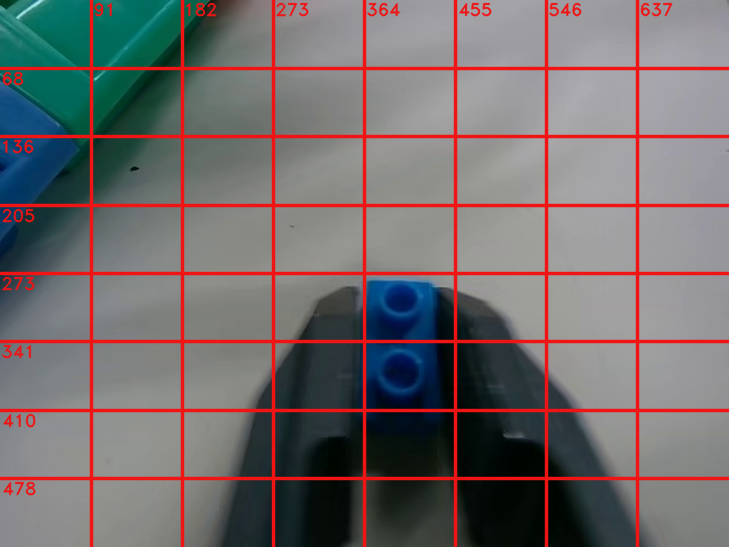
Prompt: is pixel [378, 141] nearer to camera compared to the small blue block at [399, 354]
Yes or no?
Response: no

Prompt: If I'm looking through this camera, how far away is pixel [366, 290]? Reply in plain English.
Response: Close to 96 mm.

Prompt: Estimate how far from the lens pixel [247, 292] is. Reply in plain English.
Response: 116 mm.

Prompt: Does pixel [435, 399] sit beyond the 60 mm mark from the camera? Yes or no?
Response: yes

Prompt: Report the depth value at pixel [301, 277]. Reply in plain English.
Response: The camera is 117 mm from pixel [301, 277].

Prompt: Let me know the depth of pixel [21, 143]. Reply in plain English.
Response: I'd say 102 mm.

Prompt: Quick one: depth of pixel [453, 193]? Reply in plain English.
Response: I'd say 132 mm.

